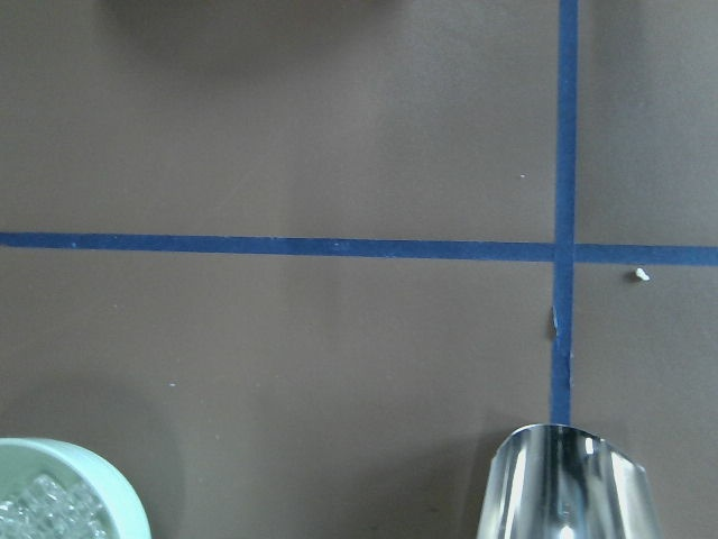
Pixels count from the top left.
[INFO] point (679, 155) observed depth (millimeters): 272
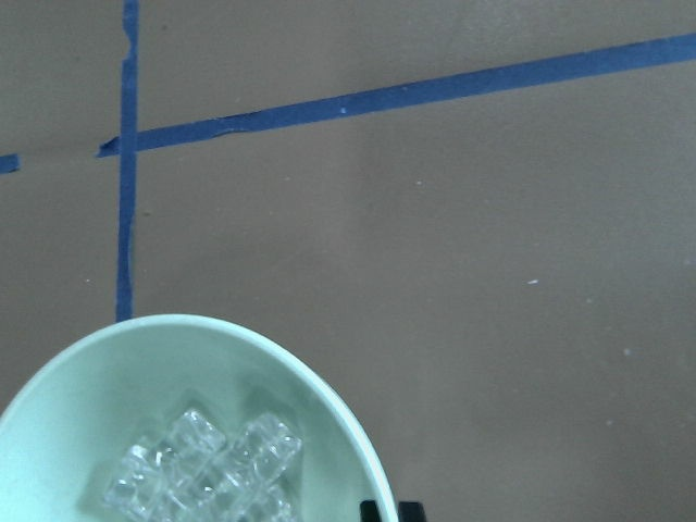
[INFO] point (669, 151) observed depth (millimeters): 185
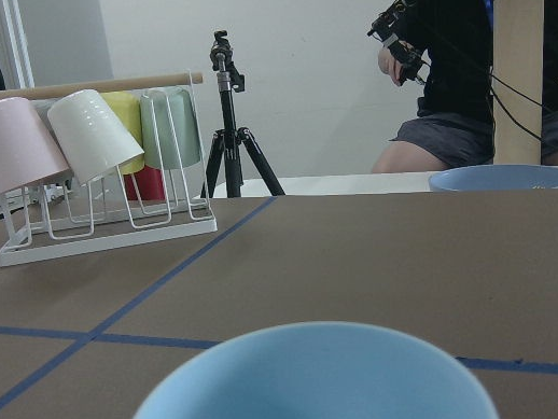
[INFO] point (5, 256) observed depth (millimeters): 512
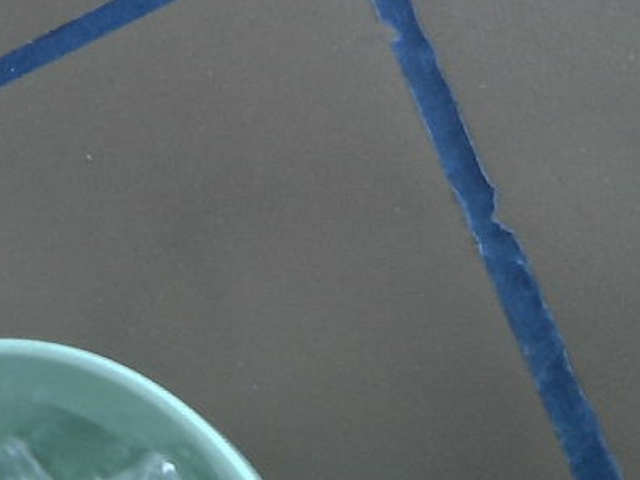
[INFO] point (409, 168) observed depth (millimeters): 200
